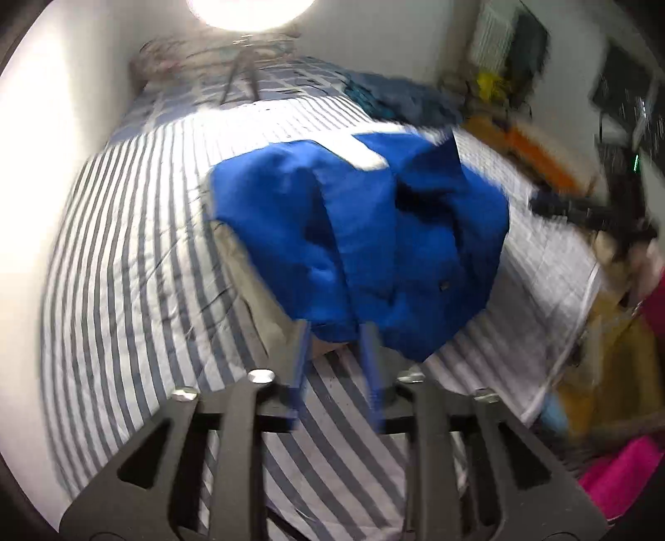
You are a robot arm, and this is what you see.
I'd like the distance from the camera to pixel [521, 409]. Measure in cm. 20.4
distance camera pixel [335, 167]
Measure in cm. 23.0
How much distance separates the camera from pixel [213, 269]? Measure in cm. 26.3
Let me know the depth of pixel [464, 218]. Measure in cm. 23.9
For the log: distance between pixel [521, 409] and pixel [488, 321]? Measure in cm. 12.6
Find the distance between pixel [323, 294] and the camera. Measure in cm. 18.8
